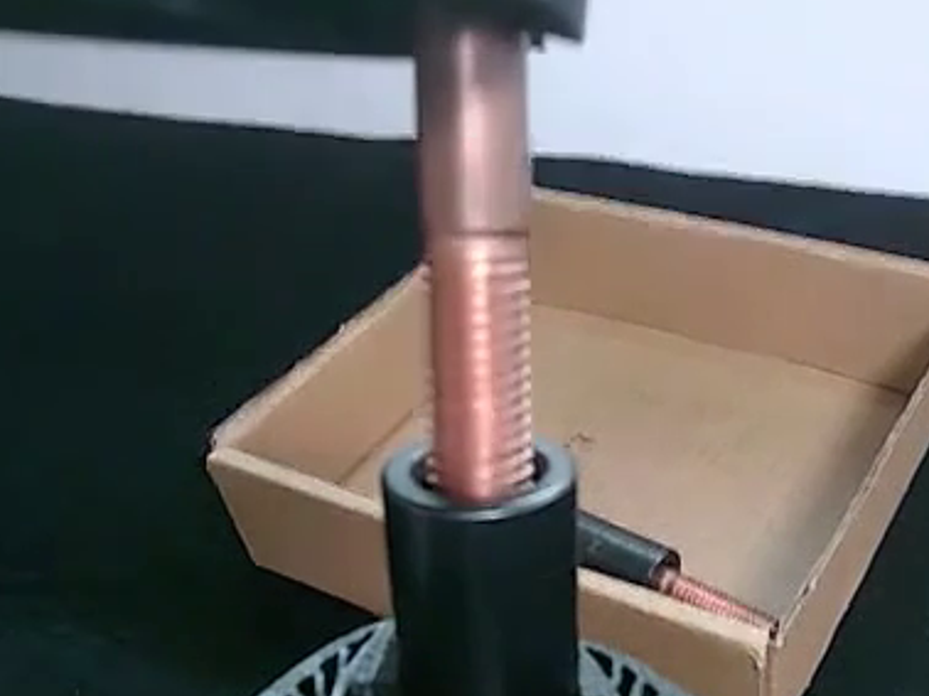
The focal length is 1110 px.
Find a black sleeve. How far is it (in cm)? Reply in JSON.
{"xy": [475, 598], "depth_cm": 11.2}
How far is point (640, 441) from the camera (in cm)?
36.9
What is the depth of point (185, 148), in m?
0.57
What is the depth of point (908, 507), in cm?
33.7
